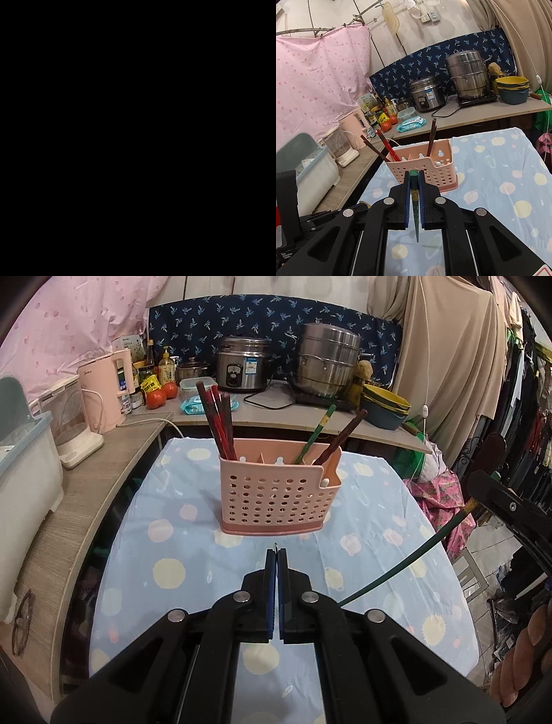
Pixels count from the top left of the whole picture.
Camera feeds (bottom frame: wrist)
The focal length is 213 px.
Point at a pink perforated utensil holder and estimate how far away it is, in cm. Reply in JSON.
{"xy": [276, 499], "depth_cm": 30.6}
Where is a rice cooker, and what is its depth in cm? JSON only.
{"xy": [243, 365], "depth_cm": 74.8}
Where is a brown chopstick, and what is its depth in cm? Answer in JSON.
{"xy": [341, 436], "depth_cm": 25.3}
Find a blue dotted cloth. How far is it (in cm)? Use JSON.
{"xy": [166, 545], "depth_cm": 30.7}
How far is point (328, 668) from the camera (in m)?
0.048
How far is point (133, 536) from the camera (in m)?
0.303
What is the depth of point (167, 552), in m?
0.299
